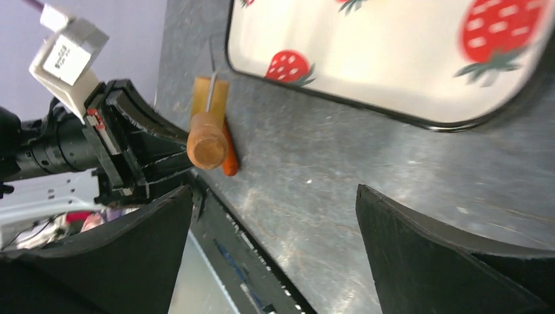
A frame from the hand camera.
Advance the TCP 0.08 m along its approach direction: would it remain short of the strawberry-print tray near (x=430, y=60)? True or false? true
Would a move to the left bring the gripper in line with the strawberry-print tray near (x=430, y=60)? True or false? false
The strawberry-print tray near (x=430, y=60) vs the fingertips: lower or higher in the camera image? higher
